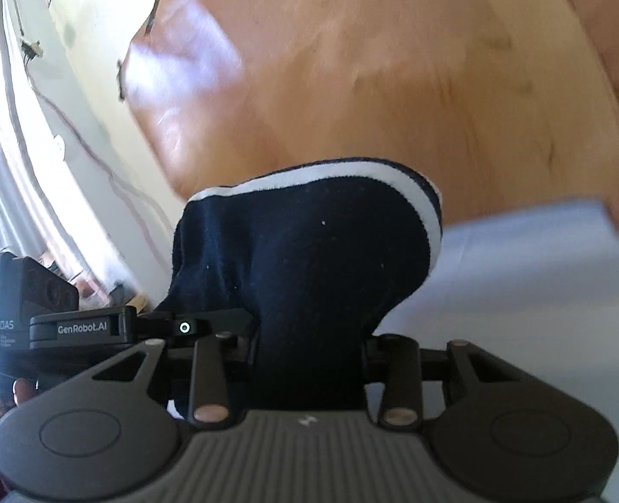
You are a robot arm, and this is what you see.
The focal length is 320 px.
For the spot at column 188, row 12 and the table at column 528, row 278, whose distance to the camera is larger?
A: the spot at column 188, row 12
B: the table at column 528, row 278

A: the spot at column 188, row 12

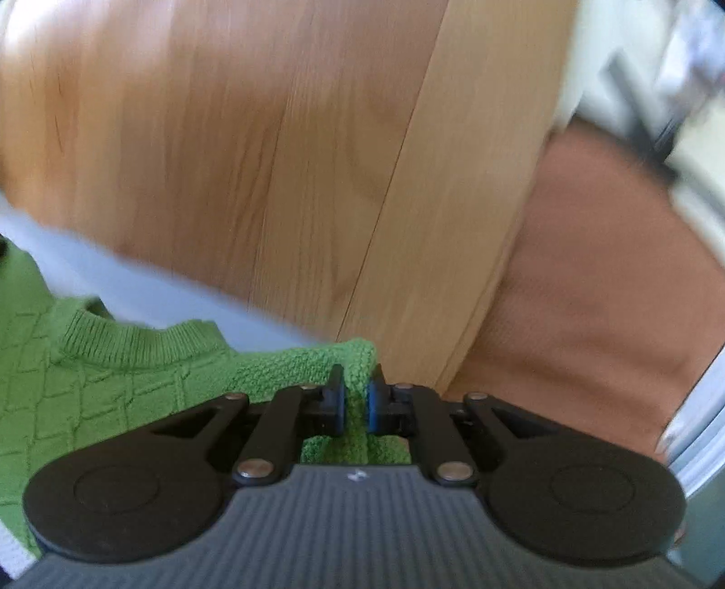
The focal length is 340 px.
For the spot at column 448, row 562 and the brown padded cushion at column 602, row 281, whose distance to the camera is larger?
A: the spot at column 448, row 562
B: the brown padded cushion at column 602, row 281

B: the brown padded cushion at column 602, row 281

